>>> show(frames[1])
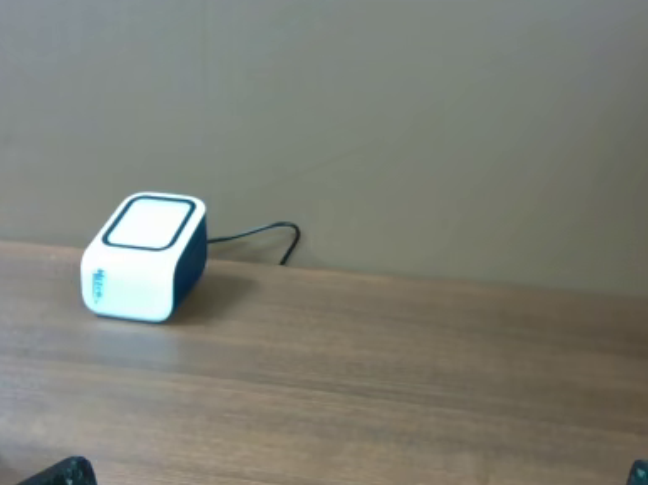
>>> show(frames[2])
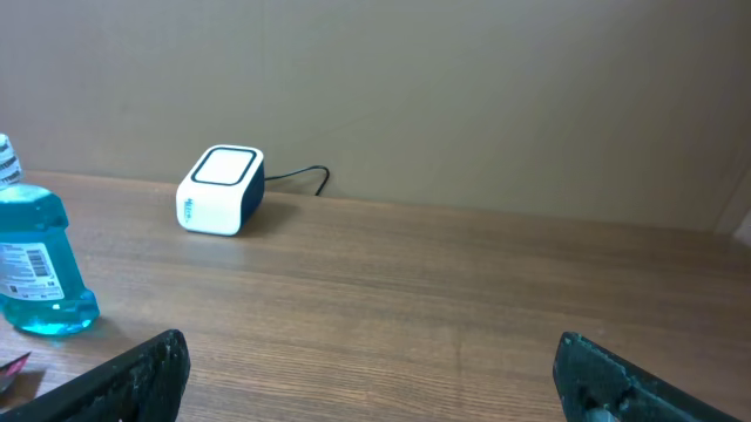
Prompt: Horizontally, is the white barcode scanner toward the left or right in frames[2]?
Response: left

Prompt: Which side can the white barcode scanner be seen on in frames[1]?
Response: left

